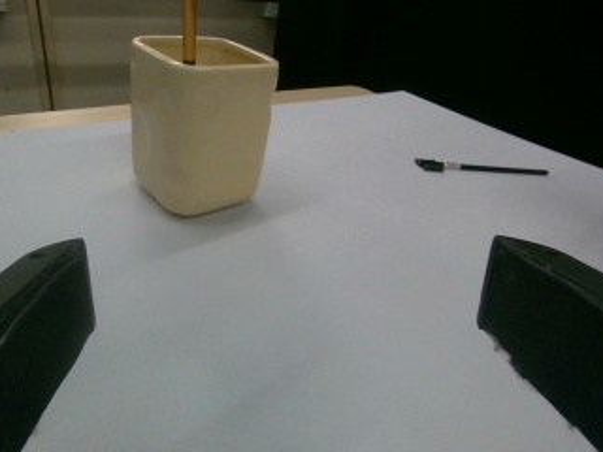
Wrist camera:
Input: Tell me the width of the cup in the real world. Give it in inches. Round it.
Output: 4 in.
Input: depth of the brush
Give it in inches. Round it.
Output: 18 in.
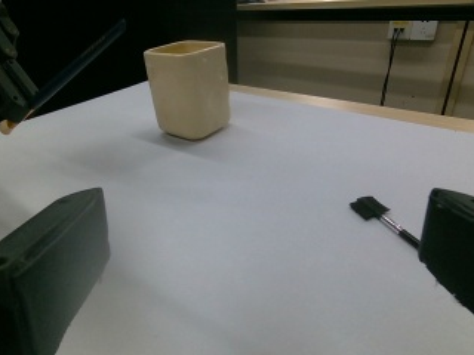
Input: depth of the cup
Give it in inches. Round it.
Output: 15 in.
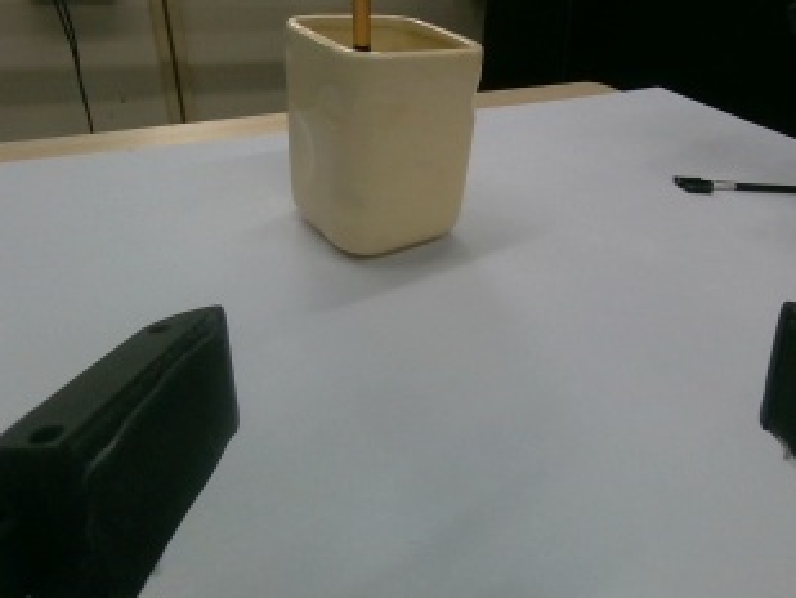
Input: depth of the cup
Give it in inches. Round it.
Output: 10 in.
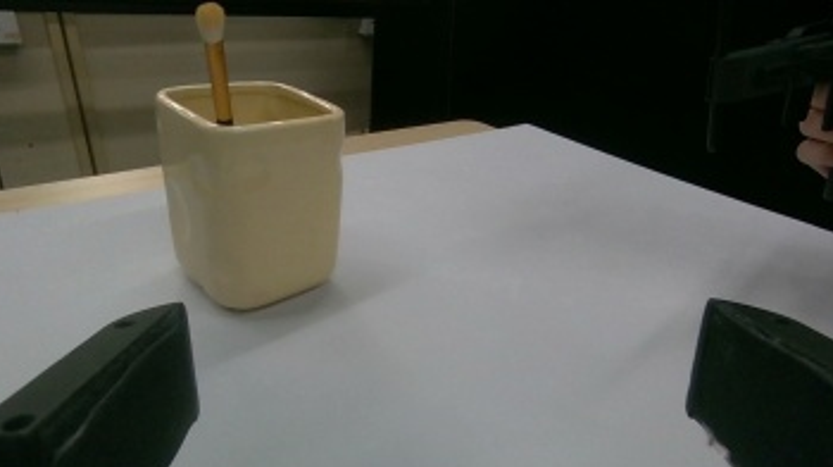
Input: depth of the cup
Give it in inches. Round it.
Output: 10 in.
